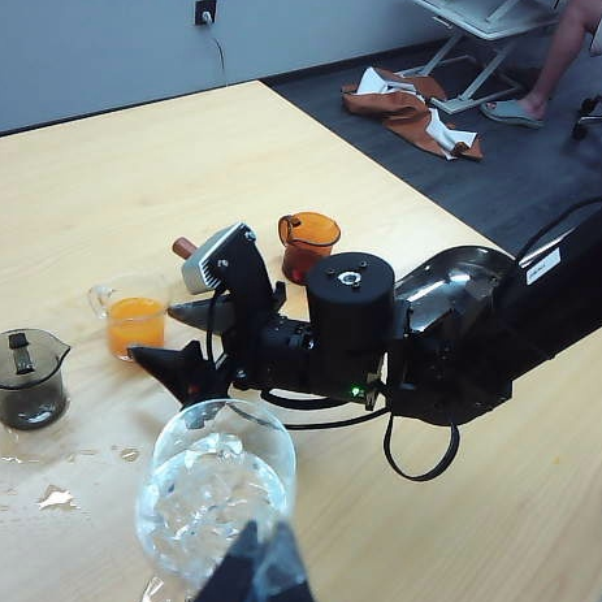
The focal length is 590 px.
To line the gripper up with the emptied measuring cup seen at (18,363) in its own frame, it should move 23.7 cm to the left and 19.0 cm down.
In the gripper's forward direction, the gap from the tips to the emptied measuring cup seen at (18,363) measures 33.1 cm.
